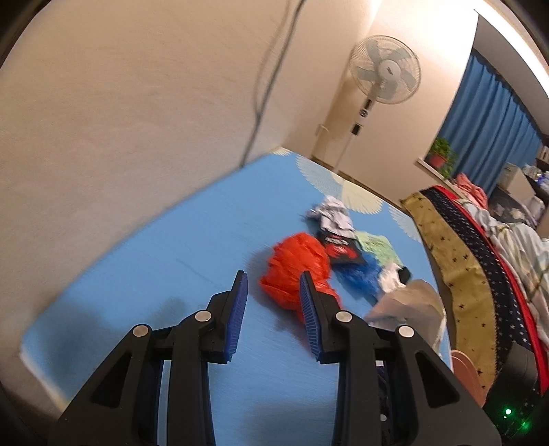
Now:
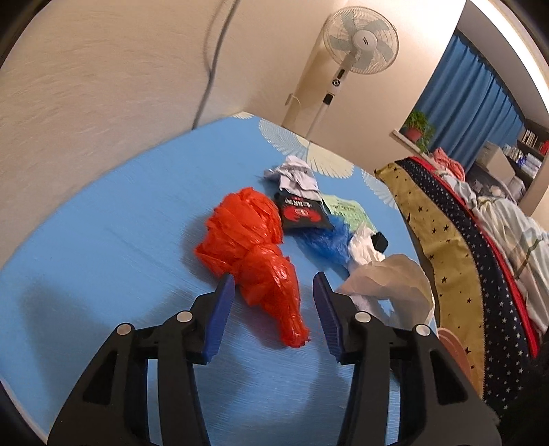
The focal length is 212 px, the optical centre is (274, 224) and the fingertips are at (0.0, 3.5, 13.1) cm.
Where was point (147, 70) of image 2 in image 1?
[207, 116]
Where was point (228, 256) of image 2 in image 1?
[291, 289]
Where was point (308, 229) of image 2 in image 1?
[346, 264]
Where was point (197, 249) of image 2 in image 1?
[261, 281]
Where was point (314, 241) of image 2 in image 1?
[351, 275]
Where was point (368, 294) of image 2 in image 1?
[392, 314]
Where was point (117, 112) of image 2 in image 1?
[182, 154]
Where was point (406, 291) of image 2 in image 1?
[423, 308]
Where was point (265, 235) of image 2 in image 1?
[319, 272]
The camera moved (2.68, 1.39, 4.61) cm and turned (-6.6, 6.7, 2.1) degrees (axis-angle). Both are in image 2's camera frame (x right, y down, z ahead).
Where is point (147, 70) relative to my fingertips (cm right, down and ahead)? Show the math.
Same point in image 1: (207, 116)
Lens distortion: too large to triangulate
Estimated depth ≈ 14.8 cm
Right of the camera ≈ -13.5 cm
Down from the camera ≈ -16.2 cm
Offset = (right, down, depth) − fingertips = (-13.5, -16.2, 14.8) − (0.0, 3.5, 13.1) = (-13.5, -19.7, 1.7) cm
If I closed now, would that point be between the fingertips? no
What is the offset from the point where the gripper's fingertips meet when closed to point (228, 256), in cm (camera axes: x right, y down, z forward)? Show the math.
Same point in image 1: (291, 289)
Lens distortion: small
Without the rotation = (291, 289) rotated by (6.6, -6.7, -2.1) degrees = (268, 263)
Shift in x = 268 − 228 = 40 px
Pixels from centre = 268 − 274 = -6 px
Depth = (focal length × move right − pixels from centre × move ahead) ÷ shift = (212 × 2.68 − (-6) × 4.61) ÷ 40 = (568.16 − (-27.66)) ÷ 40 = 595.82 ÷ 40 = 14.9 cm
Right of the camera = (x − centre x) × depth ÷ focal length = (228 − 274) × 14.9 ÷ 212 = -3.2 cm
Down from the camera = (y − centre y) × depth ÷ focal length = (256 − 224) × 14.9 ÷ 212 = 2.2 cm
Offset = (right, down, depth) − fingertips = (-3.2, 2.2, 14.9) − (0.0, 3.5, 13.1) = (-3.2, -1.3, 1.8) cm
If I closed now, would that point be between the fingertips? no
